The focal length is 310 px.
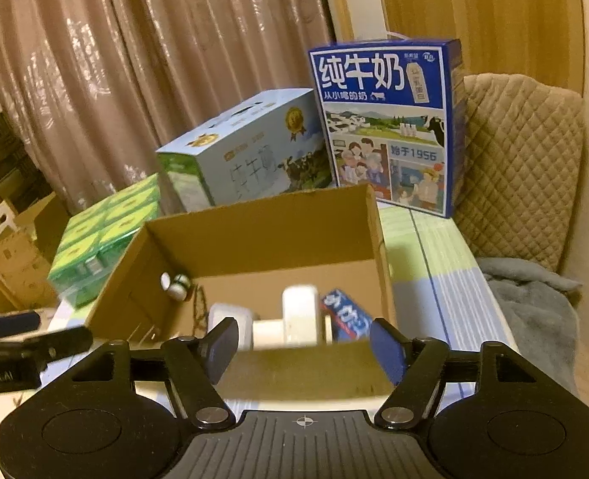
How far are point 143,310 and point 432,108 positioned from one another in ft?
1.595

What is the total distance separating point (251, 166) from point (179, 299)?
23.2 cm

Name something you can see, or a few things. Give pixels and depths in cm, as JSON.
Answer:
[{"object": "grey cloth", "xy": [529, 302], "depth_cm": 53.9}, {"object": "white bar", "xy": [301, 315], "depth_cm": 31.4}]

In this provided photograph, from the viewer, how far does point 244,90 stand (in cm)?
123.8

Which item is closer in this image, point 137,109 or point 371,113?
point 371,113

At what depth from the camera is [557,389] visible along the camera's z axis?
0.050 m

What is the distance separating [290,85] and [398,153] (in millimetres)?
937

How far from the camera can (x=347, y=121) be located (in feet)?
1.584

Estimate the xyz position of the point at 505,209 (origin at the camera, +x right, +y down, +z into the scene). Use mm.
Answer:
(448, -66, 564)

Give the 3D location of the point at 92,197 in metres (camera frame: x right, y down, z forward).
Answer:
(-1.178, -0.250, 1.560)

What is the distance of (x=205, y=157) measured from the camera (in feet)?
1.315

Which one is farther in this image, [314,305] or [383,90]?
[383,90]

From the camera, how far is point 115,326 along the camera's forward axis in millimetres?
343

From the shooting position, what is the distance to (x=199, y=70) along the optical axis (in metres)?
1.223

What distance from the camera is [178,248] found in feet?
1.515

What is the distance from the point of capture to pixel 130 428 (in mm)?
48

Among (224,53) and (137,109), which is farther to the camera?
(137,109)

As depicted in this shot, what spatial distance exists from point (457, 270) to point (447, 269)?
1.5cm
